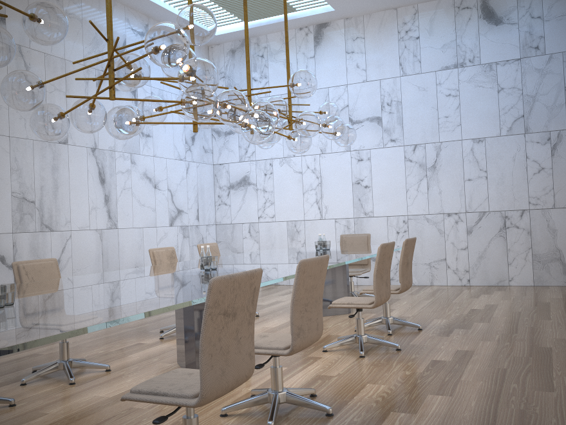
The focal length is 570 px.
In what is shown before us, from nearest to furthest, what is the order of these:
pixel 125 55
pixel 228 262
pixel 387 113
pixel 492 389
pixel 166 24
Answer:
pixel 166 24
pixel 492 389
pixel 125 55
pixel 228 262
pixel 387 113

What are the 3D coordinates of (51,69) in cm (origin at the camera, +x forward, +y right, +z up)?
(807, -328, 202)

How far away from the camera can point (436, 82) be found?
1000 centimetres

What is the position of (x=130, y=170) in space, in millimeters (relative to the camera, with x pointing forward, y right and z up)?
(9515, -2548, 699)

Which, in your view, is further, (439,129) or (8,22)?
(439,129)

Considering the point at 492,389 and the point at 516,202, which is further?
the point at 516,202

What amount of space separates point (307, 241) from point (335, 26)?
4.11 meters

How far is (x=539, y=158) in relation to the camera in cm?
932

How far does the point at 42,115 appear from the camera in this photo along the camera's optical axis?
4162 millimetres

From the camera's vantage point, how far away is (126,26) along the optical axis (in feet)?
31.5

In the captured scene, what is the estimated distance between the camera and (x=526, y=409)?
11.6 feet

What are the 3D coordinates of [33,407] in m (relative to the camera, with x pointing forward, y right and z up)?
(4.03, -1.76, -1.37)

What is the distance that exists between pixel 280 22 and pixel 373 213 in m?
3.99

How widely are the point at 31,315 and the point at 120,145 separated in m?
6.96

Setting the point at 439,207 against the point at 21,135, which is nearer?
the point at 21,135

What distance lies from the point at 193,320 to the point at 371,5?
24.3 ft

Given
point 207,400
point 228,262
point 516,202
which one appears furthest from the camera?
point 516,202

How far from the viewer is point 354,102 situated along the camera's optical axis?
10630 millimetres

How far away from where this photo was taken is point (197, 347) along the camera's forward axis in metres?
4.75

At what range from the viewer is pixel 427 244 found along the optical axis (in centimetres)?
1008

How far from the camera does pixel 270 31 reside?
11210 mm

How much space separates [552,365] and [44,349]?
4.89 meters

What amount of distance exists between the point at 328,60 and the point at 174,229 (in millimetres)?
4328
